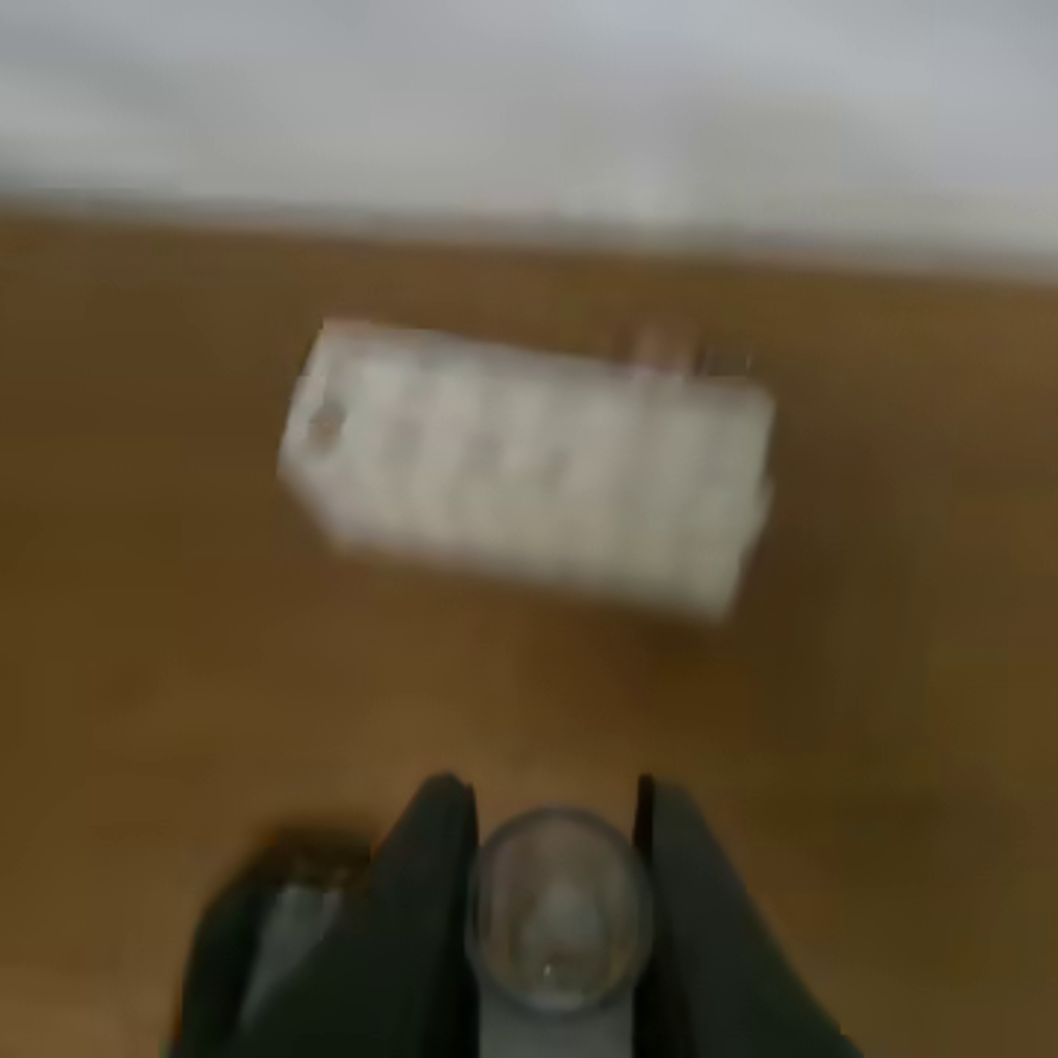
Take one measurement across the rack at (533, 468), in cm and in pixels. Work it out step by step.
Actual size ≈ 18.4 cm
Opposite edges: (291, 407), (769, 503)
Size in pixels = sqrt((769 - 291)^2 + (503 - 407)^2) = 488 px
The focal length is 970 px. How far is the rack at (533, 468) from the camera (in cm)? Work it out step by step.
Depth = focal length * actual size / size in pixels = 970 * 18.4 / 488 = 36.6 cm
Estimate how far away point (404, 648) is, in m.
0.422
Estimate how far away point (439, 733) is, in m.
0.406
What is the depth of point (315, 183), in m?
0.497
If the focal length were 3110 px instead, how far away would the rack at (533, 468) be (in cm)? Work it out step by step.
Depth = focal length * actual size / size in pixels = 3110 * 18.4 / 488 = 117.3 cm
